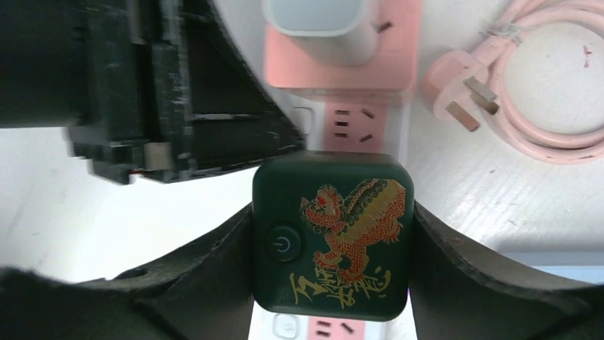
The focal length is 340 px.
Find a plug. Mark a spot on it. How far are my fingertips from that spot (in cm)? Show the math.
Where the fingertips would meet: at (331, 207), depth ≈ 14.9 cm
Plug: at (454, 82), depth ≈ 16.7 cm
Forward = object depth - fingertip depth = 16.7 - 14.9 = 1.8 cm
Right of the fingertips ≈ 6.1 cm
Down from the fingertips ≈ -6.0 cm
Distance = sqrt(forward^2 + right^2 + down^2) = sqrt(1.8^2 + 6.1^2 + (-6.0)^2) = 8.7 cm
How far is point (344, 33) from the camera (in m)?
0.088
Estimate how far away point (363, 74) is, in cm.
12.0
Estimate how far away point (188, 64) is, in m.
0.131
